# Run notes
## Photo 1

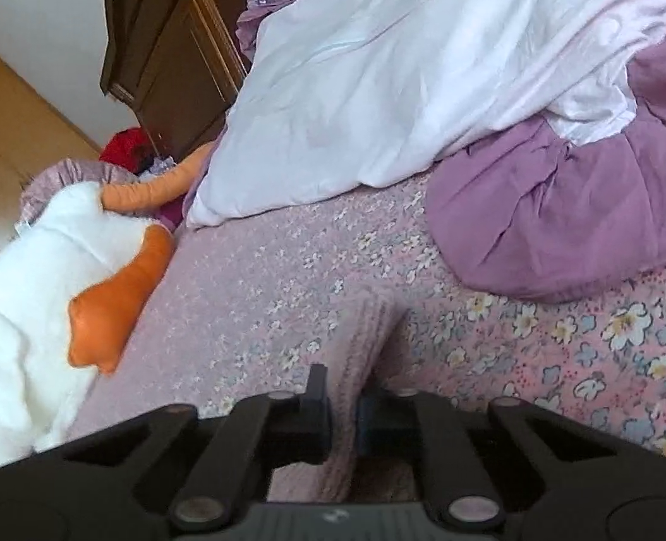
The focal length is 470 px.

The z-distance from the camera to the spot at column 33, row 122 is 223.9 cm.
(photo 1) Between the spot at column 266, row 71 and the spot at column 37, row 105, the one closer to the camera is the spot at column 266, row 71.
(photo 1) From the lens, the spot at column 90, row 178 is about 88.0 cm away.
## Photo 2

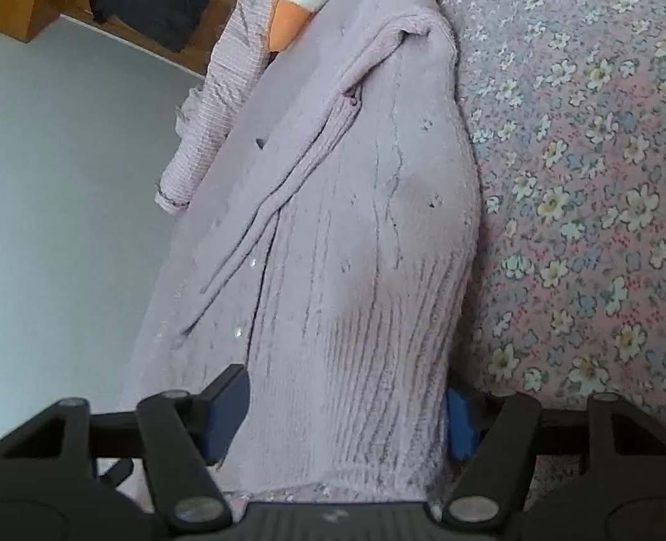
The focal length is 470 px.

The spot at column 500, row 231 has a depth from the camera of 15.4 cm.
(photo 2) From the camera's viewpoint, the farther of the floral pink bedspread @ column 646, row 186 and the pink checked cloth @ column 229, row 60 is the pink checked cloth.
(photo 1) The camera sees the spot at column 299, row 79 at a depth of 40.4 cm.
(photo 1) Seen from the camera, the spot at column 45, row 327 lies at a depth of 62.7 cm.
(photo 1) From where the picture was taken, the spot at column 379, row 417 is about 9.8 cm away.
